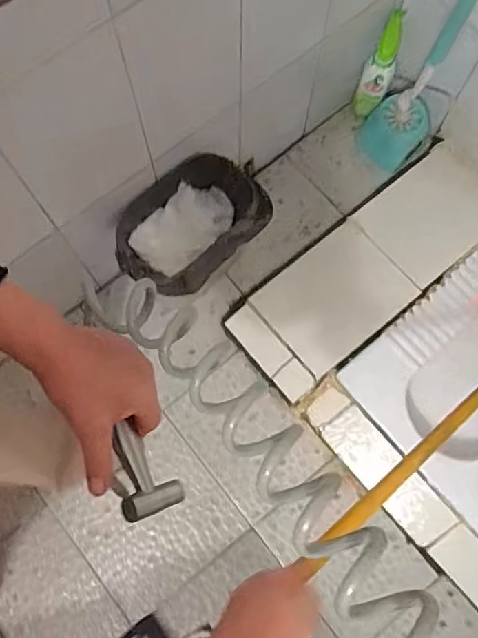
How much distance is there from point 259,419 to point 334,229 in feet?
1.535

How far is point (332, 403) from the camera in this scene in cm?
110.4

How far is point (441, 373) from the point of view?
132.0 cm

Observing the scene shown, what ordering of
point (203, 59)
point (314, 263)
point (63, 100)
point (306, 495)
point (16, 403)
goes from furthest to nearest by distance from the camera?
point (314, 263) > point (306, 495) > point (16, 403) > point (203, 59) > point (63, 100)

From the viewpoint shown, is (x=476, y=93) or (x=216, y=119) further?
(x=476, y=93)

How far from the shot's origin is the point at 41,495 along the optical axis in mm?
1058

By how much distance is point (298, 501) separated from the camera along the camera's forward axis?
1078 millimetres

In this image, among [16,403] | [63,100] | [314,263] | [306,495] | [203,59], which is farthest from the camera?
[314,263]

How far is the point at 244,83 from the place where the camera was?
3.171ft

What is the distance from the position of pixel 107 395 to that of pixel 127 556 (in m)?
0.804

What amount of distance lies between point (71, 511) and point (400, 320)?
0.807 meters

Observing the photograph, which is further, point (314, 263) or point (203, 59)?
point (314, 263)

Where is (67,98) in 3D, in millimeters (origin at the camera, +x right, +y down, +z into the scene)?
(-227, -290, 690)

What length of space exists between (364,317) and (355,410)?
0.203 meters

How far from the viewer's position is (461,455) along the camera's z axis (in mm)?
1114

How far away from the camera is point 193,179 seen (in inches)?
41.09

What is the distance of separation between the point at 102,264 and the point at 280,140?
1.797ft

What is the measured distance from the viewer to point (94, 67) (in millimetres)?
679

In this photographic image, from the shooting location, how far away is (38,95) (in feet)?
2.143

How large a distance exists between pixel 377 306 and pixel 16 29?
0.853 m

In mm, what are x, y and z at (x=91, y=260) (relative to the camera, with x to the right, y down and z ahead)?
(-278, -109, 974)

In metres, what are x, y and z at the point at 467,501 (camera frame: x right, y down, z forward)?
(0.465, 0.372, 1.060)
